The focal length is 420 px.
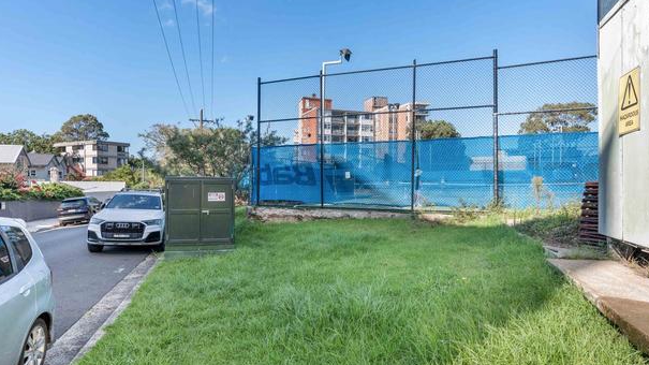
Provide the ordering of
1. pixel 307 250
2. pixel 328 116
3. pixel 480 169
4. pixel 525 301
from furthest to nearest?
1. pixel 328 116
2. pixel 480 169
3. pixel 307 250
4. pixel 525 301

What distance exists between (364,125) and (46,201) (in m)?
22.1

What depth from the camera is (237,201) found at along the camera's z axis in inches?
885

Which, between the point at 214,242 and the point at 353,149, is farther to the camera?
the point at 353,149

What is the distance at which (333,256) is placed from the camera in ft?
23.5

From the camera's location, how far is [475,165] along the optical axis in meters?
10.6

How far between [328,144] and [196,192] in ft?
15.7

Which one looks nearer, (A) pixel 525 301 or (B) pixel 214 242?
(A) pixel 525 301

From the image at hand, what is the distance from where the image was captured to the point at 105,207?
38.4ft

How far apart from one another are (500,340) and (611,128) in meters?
3.80

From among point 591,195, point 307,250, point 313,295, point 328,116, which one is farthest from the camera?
point 328,116

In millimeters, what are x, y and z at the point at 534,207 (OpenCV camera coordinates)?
(4870, 584, 9744)

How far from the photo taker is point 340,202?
12.4 m

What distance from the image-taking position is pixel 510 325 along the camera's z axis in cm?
315

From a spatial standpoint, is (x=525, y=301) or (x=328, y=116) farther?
(x=328, y=116)

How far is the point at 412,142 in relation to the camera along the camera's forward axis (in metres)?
11.3

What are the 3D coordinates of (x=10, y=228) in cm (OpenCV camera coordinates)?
(-270, 39, 361)

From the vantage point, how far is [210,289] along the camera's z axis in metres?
5.49

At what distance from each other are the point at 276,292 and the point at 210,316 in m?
0.78

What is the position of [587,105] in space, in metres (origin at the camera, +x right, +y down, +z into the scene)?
(6.20, -1.81, 9.96)

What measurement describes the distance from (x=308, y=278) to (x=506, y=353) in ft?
10.3

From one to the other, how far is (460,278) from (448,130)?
805 centimetres

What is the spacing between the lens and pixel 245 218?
534 inches
